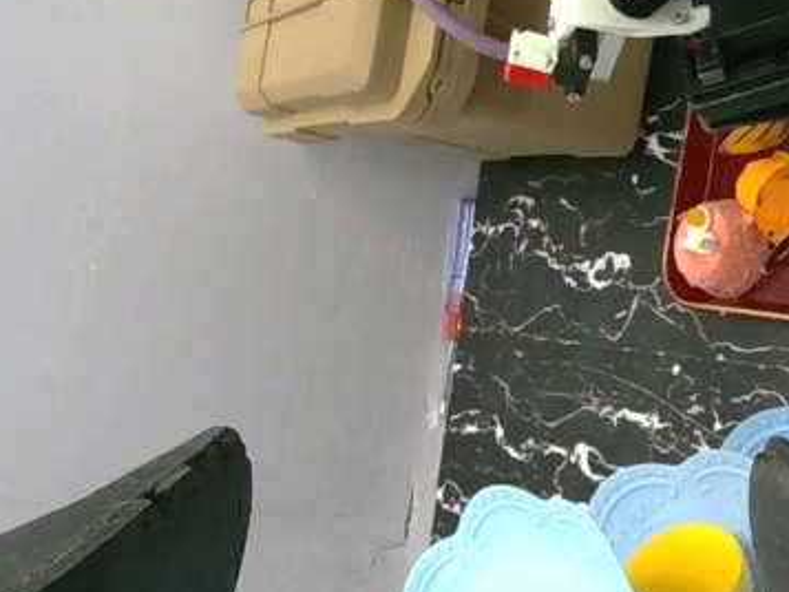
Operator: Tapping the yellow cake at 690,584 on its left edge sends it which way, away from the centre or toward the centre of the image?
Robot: away from the centre
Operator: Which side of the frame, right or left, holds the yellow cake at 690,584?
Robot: right
